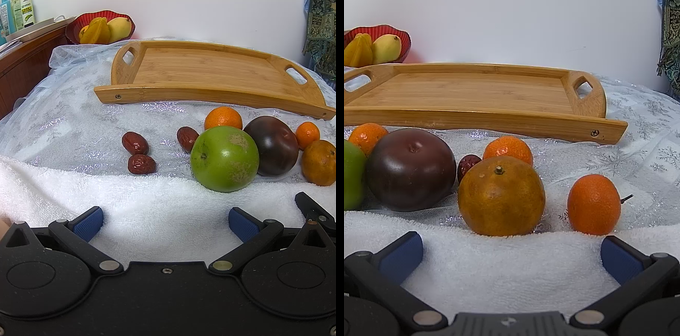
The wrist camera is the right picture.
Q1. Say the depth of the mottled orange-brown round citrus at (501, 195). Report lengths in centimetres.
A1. roughly 15.1 cm

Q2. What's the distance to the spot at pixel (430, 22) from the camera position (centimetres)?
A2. roughly 70.6 cm

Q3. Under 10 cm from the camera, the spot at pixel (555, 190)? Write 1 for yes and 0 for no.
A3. 0

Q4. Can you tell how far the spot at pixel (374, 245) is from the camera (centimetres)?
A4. roughly 14.5 cm

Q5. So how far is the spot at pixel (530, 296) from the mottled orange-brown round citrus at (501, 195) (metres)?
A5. roughly 0.056 m

